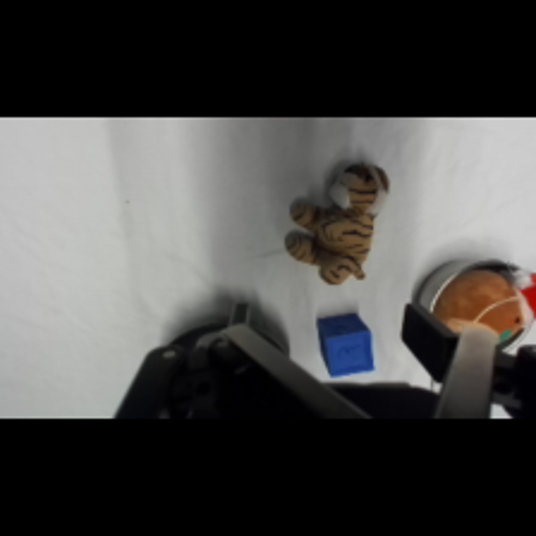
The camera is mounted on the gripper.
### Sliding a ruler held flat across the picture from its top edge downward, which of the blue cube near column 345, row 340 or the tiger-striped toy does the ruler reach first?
the tiger-striped toy

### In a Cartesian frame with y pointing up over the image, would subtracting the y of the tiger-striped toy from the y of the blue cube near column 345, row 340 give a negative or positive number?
negative

